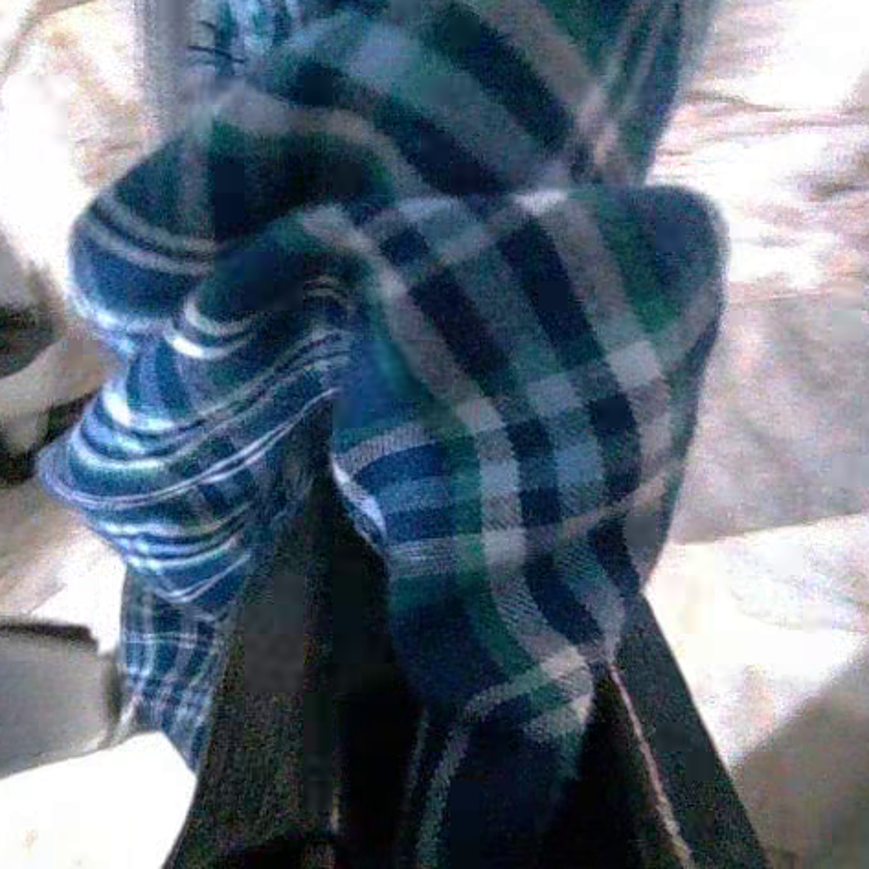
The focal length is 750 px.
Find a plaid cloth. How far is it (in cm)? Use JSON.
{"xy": [401, 270], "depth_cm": 6.0}
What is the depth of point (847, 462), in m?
0.898
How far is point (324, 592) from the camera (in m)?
0.064
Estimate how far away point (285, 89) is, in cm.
6.6
